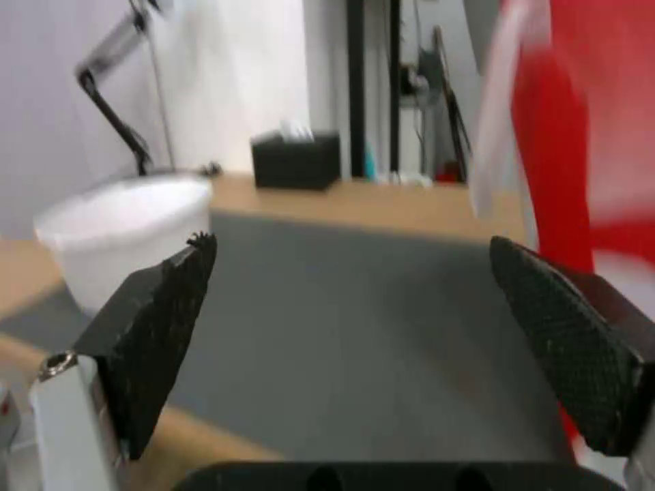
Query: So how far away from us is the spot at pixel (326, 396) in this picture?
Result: 12.7 inches
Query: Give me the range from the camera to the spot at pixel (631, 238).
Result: 7.0 inches
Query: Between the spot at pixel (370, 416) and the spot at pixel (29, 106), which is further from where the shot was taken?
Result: The spot at pixel (29, 106)
